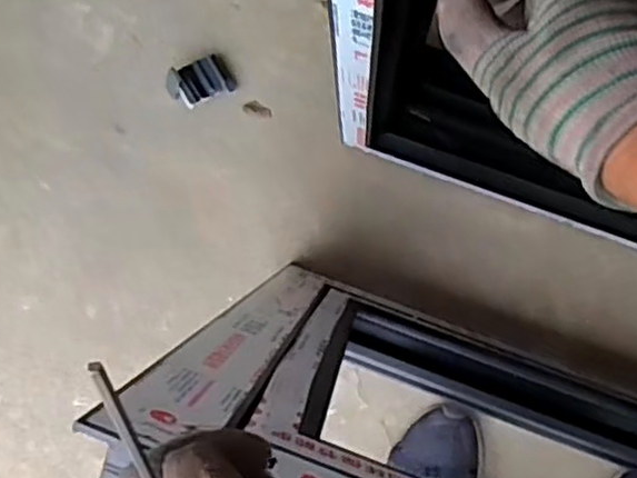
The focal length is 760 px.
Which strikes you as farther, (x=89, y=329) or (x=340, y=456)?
(x=89, y=329)

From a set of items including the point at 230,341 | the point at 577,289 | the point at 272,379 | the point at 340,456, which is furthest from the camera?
the point at 577,289

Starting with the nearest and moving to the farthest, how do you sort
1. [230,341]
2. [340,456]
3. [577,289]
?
[340,456] → [230,341] → [577,289]

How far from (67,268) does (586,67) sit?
82.1cm

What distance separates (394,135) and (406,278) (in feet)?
0.603

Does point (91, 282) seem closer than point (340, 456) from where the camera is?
No

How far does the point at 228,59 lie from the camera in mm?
956

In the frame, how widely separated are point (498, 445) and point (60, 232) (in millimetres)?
627

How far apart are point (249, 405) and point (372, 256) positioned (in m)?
0.562

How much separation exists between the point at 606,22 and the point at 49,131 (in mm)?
827

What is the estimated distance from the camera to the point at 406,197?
0.939m

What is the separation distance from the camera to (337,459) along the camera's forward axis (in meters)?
0.377

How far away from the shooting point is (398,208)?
0.942m

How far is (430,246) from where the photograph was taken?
95.2 centimetres

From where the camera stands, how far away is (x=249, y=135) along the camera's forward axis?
960 mm

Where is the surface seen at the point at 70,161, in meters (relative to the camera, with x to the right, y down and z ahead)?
(-0.328, -0.102, 0.987)

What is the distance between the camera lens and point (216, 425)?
1.199 ft

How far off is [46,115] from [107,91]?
0.090 meters

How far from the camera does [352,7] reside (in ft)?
1.533

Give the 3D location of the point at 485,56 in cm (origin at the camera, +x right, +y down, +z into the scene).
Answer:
(7.6, -8.3, 34.5)

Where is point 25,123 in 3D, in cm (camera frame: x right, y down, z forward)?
(-39.0, -15.3, 98.7)

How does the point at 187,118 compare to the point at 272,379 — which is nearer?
the point at 272,379

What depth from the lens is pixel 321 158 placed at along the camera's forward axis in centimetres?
94.9
